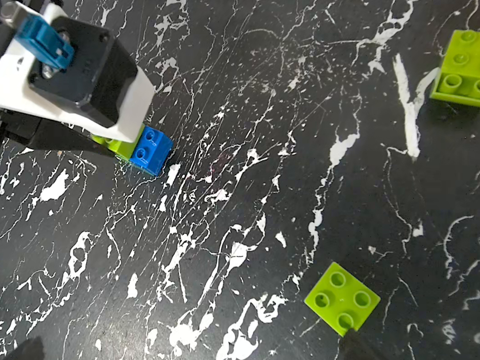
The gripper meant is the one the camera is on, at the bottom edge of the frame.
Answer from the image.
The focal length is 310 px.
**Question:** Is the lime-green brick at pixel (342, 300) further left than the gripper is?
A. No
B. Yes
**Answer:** A

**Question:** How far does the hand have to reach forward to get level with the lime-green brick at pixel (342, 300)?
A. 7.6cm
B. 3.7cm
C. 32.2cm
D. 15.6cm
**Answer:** A

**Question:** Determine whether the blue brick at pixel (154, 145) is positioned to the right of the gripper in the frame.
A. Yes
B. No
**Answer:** B

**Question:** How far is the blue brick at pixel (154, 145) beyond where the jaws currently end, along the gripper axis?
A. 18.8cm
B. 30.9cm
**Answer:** A

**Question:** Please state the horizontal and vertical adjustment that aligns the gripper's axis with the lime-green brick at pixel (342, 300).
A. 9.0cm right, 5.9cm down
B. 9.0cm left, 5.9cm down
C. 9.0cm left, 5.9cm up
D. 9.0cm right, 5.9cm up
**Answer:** A

